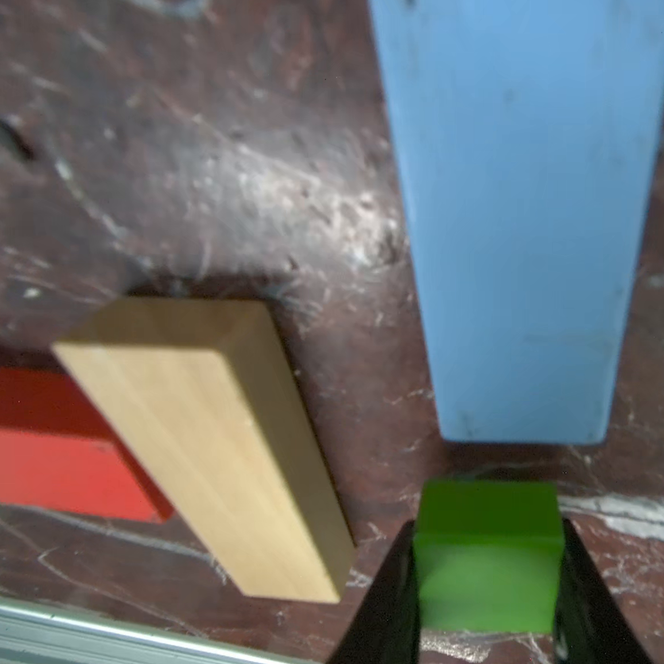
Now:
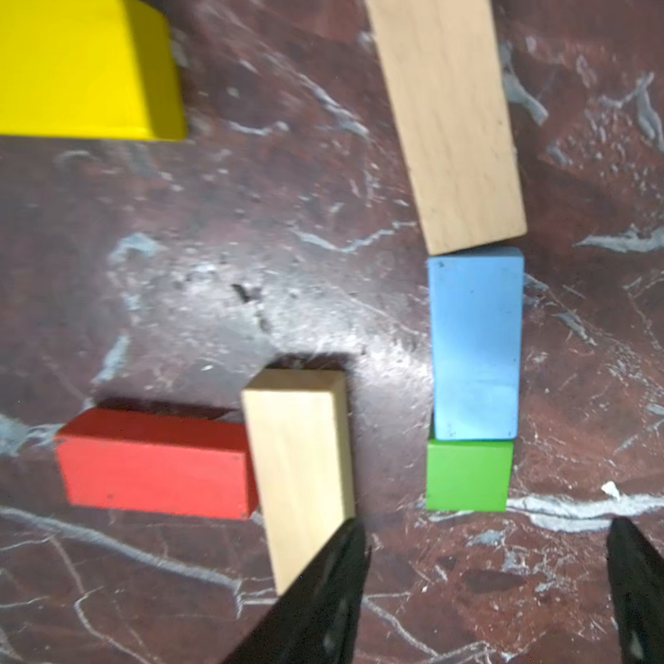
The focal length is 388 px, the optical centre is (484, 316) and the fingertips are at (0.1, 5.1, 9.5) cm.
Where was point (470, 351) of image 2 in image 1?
[506, 289]
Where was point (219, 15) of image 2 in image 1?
out of view
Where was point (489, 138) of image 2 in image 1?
out of view
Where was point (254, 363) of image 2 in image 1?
[103, 286]
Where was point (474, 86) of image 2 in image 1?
out of view
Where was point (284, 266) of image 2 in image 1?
[66, 66]
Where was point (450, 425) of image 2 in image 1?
[468, 418]
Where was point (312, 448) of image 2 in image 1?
[220, 441]
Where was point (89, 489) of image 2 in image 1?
out of view
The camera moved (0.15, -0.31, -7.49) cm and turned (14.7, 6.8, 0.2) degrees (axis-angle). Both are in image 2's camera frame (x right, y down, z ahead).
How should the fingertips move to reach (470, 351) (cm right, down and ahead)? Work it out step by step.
Match in image 1: (506, 289)
Lens distortion: small, but non-square pixels can throw off triangulation
Depth ~ 12.4 cm
Right of the camera = (x - centre x) * depth / focal length = (470 - 484) * 12.4 / 388 = -0.4 cm
Down from the camera = (y - centre y) * depth / focal length = (351 - 316) * 12.4 / 388 = 1.1 cm
From the fingertips = (right, down, depth) - fingertips = (-0.4, 1.1, 12.4) - (0.1, 5.1, 9.5) = (-0.5, -4.0, 2.9) cm
Between the fingers? no
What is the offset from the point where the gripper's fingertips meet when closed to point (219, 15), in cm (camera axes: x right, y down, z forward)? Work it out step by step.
Match in image 1: out of view, so can't triangulate
Depth ~ 10.4 cm
Right of the camera ~ -7.1 cm
Down from the camera ~ -7.6 cm
From the fingertips = (right, down, depth) - fingertips = (-7.1, -7.6, 10.4) - (0.1, 5.1, 9.5) = (-7.2, -12.7, 0.9) cm
Between the fingers? no
